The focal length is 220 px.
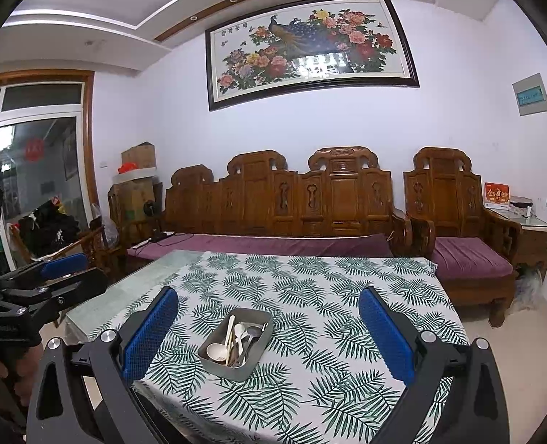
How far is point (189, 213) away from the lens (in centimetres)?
206.8

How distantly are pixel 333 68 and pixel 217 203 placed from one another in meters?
1.52

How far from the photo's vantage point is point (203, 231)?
6.573 ft

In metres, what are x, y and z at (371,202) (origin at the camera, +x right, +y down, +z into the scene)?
(0.709, -0.146, 1.499)

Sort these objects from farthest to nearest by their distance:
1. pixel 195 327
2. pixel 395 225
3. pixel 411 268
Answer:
1. pixel 395 225
2. pixel 411 268
3. pixel 195 327

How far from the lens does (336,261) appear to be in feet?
3.08

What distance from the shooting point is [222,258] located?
1109mm

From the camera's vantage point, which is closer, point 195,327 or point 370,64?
point 195,327

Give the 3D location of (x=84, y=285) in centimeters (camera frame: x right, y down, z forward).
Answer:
(-12.3, 4.1, 10.2)

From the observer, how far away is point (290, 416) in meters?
0.29

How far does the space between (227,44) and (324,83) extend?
3.411ft

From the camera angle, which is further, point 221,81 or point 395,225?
point 221,81

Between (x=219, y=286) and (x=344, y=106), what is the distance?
151.4cm

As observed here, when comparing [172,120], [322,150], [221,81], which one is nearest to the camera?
[322,150]

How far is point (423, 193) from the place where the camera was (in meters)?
1.35

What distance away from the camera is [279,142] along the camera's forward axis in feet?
5.67

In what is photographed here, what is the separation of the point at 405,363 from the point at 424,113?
1.85m

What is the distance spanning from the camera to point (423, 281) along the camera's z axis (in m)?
0.66

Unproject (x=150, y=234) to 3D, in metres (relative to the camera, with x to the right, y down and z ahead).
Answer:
(-1.233, 0.121, 1.992)

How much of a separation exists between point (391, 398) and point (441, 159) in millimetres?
1635

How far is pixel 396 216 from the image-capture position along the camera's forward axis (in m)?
1.15

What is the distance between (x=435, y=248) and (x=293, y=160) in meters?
1.22
